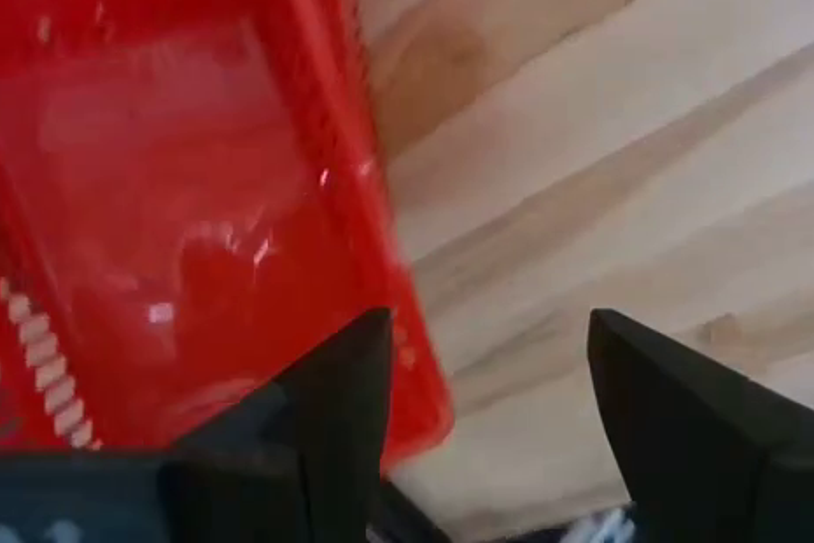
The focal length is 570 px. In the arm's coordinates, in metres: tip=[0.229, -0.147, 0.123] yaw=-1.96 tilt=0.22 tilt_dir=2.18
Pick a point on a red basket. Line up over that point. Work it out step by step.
Red basket: pixel (133, 239)
Where the gripper would land: (507, 119)
Error right in the image: about -0.151 m
Error up in the image: about -0.049 m
Image right, in the arm's axes = (cos(yaw), sin(yaw)) = (cos(-1.96), sin(-1.96)) = (-0.379, -0.925)
Image up, in the arm's axes = (-sin(yaw), cos(yaw)) = (0.925, -0.379)
Move = error right * image right + error up * image up = -0.151 * (-0.379, -0.925) + (-0.049) * (0.925, -0.379) = (0.012, 0.158) m
New position = tip + move = (0.229, -0.147) + (0.012, 0.158) = (0.241, 0.011) m
Distance to move = sqrt(0.012^2 + 0.158^2) = 0.158 m
Lined up before moving (within 0.02 m)? 0.158 >= 0.02, so no
